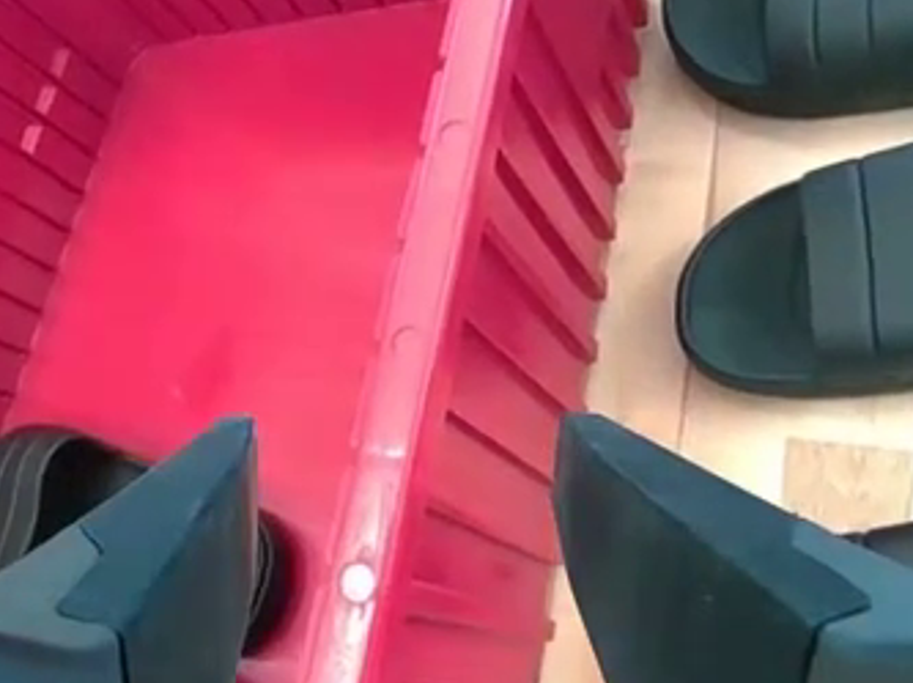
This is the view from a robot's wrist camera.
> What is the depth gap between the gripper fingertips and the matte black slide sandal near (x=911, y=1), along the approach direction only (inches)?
11.5 inches
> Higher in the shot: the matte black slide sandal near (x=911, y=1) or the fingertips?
the matte black slide sandal near (x=911, y=1)
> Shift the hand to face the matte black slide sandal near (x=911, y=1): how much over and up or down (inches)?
9.1 inches to the right, then 1.9 inches up
